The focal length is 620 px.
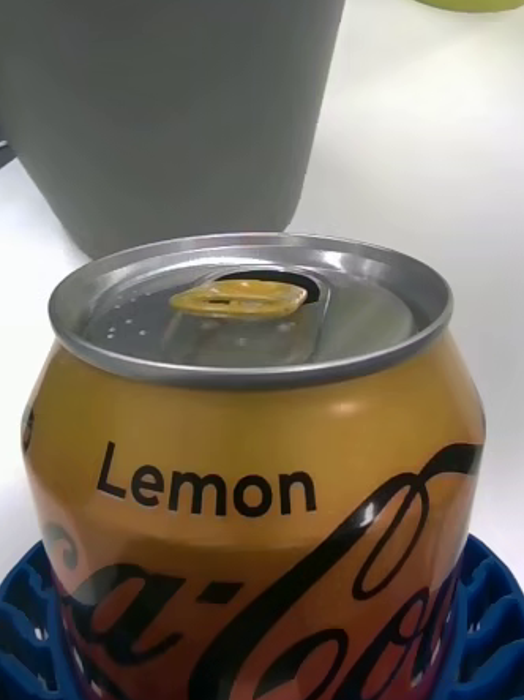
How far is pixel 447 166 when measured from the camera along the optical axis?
396 mm

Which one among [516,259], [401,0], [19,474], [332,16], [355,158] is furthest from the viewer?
[401,0]

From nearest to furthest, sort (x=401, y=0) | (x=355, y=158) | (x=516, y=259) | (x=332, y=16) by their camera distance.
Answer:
(x=332, y=16) → (x=516, y=259) → (x=355, y=158) → (x=401, y=0)

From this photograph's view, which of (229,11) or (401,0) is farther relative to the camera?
(401,0)

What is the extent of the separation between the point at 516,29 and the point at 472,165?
0.146m

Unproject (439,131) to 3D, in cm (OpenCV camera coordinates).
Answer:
(11.9, -14.6, 40.9)

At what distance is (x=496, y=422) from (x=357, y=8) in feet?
1.101

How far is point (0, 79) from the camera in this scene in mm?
220

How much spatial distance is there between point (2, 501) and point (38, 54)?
8.23 inches

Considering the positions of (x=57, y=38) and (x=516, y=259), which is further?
(x=516, y=259)

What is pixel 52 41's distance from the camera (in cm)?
19.4

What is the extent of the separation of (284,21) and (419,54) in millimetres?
268

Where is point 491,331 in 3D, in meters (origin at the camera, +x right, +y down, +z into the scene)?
(0.128, -0.011, 0.344)

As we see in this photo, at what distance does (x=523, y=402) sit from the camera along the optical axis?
0.326m

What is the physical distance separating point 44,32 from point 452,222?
0.263m

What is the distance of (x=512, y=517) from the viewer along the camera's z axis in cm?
30.0

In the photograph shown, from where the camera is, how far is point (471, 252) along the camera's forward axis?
36.7 centimetres

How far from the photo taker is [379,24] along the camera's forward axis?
0.457 meters

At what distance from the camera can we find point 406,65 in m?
0.438

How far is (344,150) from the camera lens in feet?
1.323

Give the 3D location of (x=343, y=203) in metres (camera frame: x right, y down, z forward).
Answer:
(0.051, -0.092, 0.384)

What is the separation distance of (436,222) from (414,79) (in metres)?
0.125

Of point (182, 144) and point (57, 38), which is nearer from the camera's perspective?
point (57, 38)
